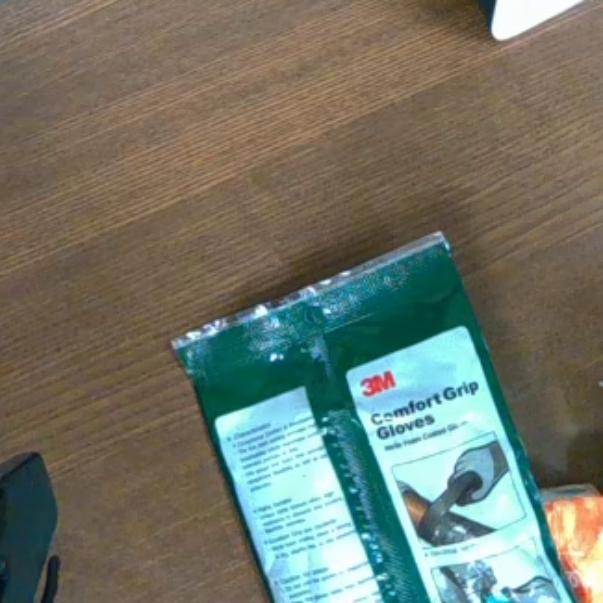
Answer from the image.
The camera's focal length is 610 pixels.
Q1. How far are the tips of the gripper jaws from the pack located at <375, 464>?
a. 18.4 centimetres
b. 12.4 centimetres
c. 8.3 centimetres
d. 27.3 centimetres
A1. a

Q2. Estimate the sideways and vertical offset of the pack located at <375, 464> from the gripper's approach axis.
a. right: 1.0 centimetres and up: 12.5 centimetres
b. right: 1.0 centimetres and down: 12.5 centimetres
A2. b

